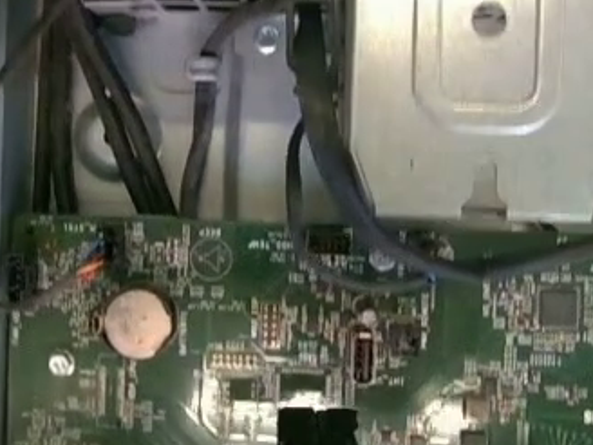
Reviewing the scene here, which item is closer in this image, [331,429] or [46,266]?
[331,429]

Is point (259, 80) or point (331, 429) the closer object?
point (331, 429)

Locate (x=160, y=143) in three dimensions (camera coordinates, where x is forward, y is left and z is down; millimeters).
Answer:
(227, 43, -25)

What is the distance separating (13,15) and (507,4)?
0.468ft

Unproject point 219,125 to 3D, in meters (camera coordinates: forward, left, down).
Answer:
(0.225, 0.024, -0.031)

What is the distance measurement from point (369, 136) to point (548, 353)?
0.119m

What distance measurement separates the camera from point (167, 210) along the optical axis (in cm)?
22.3

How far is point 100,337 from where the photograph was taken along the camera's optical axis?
0.209m

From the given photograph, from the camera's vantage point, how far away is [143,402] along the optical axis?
21.7cm

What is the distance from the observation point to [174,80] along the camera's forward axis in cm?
22.6

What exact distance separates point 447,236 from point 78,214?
0.115 meters

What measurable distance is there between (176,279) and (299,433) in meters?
0.083

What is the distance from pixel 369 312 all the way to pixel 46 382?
9.9 centimetres

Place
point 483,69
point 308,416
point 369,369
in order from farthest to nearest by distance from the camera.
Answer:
point 369,369, point 308,416, point 483,69

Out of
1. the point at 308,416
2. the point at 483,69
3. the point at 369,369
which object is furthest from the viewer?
the point at 369,369

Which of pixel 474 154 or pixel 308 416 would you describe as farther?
pixel 308 416

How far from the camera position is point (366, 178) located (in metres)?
0.129

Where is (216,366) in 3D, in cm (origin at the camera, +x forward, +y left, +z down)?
(21.6, 2.4, 4.2)

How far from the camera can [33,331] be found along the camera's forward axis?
216 mm

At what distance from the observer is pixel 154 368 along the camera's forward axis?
21.6cm

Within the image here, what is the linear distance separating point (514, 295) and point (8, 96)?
0.160m

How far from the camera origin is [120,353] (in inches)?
8.50

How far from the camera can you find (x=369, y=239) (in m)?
0.157
